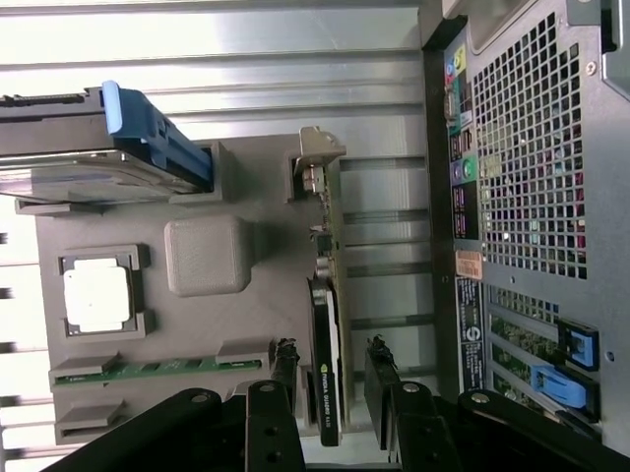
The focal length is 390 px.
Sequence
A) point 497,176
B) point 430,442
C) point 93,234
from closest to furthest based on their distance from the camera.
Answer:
point 430,442 → point 497,176 → point 93,234

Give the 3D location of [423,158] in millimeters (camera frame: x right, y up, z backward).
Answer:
(82, 61, -288)

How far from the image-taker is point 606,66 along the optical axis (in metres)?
0.135

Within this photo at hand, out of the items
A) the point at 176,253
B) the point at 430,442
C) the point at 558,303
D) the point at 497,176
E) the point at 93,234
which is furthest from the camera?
the point at 93,234

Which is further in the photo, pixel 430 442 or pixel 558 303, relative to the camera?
pixel 558 303

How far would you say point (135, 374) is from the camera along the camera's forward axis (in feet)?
0.845

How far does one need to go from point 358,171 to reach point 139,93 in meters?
0.184

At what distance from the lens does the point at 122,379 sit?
0.252m

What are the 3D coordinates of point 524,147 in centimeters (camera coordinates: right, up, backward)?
(10.3, 4.5, -18.8)

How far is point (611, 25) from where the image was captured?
0.444ft

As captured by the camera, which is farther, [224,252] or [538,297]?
[538,297]

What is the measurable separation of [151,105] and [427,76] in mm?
201

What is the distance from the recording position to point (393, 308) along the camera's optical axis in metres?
0.292

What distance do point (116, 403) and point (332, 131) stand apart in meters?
0.252

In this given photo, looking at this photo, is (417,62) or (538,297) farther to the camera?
(417,62)

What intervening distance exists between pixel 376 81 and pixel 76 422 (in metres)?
0.317

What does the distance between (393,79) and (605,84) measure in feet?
0.557

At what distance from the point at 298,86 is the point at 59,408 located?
29.2cm

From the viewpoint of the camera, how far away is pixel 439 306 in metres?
0.277

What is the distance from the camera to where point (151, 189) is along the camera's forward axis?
20.8 cm

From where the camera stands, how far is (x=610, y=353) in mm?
142

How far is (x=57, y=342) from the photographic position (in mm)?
274

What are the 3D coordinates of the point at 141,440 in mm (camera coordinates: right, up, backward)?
(-36, -42, -80)
